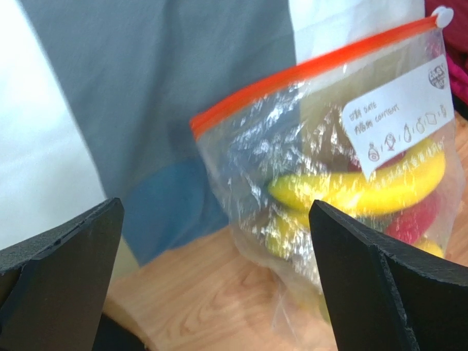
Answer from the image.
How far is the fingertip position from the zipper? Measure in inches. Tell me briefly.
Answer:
About 5.9 in straight-line.
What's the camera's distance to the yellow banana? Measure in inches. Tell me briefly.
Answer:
About 10.0 in.
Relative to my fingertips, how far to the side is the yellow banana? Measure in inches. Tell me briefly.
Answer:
For the yellow banana: 4.1 in right.
